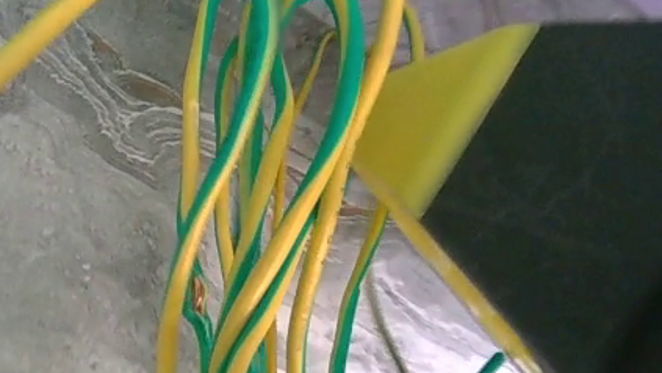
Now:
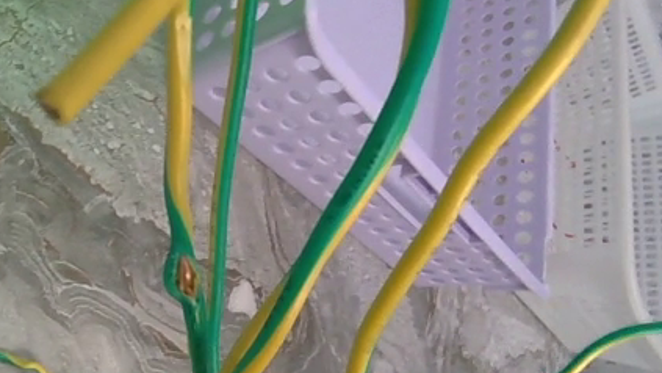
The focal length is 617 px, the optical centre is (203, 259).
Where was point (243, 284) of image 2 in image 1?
hidden
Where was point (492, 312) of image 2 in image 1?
out of view
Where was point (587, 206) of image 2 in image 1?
out of view
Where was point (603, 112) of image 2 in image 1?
out of view
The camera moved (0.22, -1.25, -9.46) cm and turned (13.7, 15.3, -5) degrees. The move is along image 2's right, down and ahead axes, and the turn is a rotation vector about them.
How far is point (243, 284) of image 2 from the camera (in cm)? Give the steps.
Match in image 1: hidden, so can't triangulate
Estimated depth ≈ 29.0 cm
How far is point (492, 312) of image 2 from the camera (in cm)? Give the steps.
Match in image 1: out of view, so can't triangulate
Estimated depth ≈ 50.8 cm
